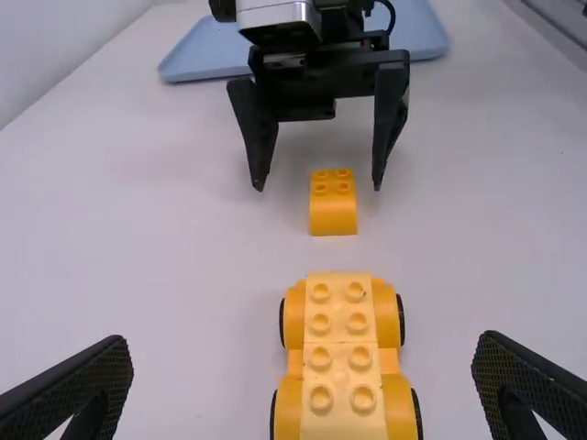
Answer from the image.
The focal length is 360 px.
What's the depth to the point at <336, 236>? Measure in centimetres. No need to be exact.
25 centimetres.
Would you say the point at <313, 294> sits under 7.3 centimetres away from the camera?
No.
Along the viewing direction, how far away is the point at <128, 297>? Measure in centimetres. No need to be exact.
23 centimetres.
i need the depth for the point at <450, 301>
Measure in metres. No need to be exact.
0.20 metres.
